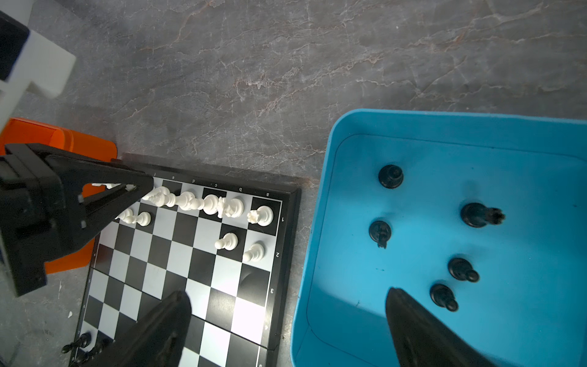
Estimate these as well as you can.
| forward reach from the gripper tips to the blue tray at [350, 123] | 102 millimetres. |
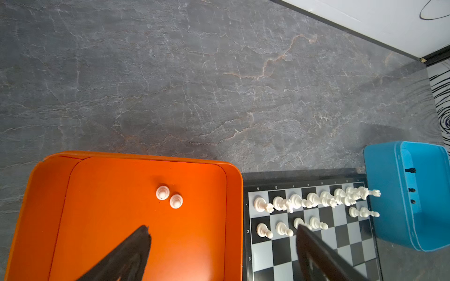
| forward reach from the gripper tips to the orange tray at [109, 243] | 49 millimetres. |
